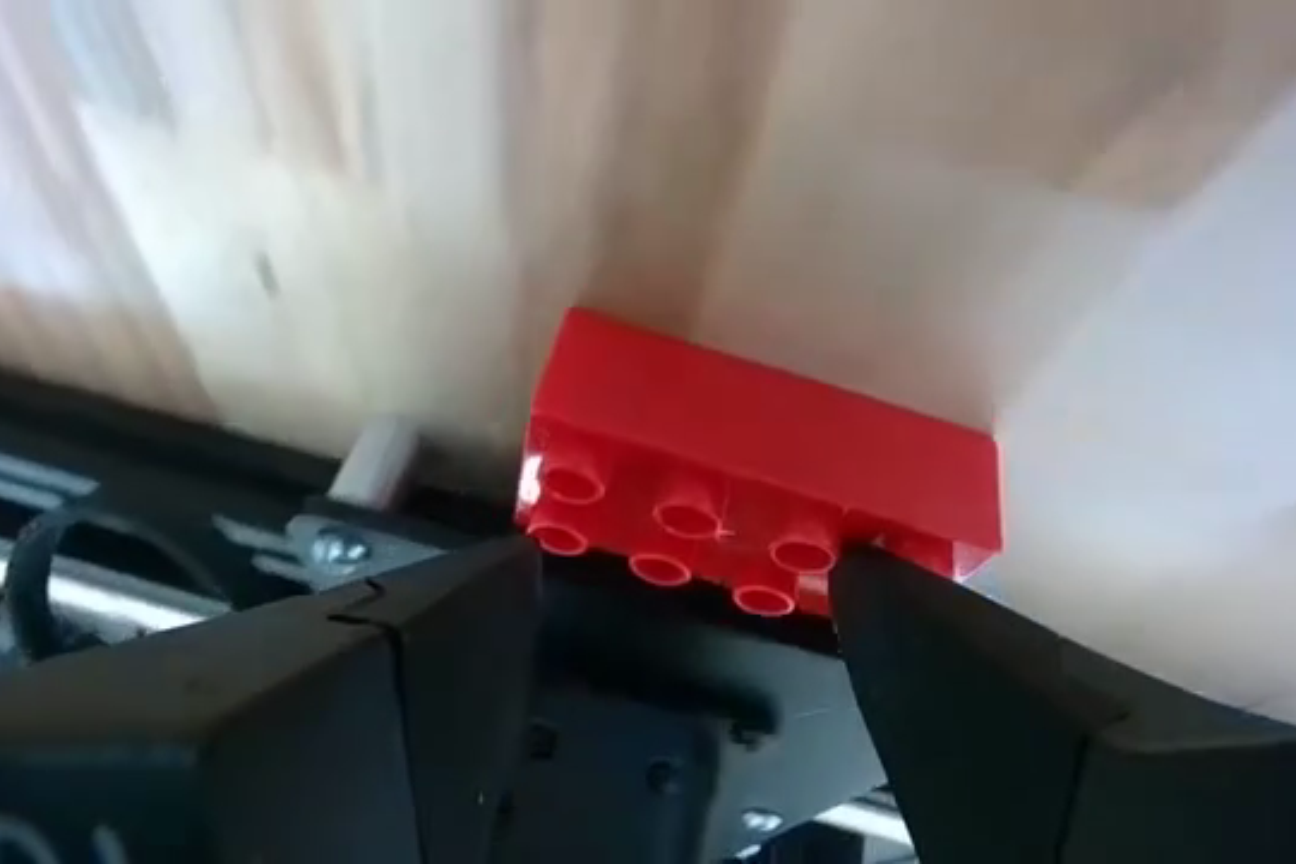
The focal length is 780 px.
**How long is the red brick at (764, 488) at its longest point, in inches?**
2.4 in

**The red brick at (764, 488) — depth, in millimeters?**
96 mm

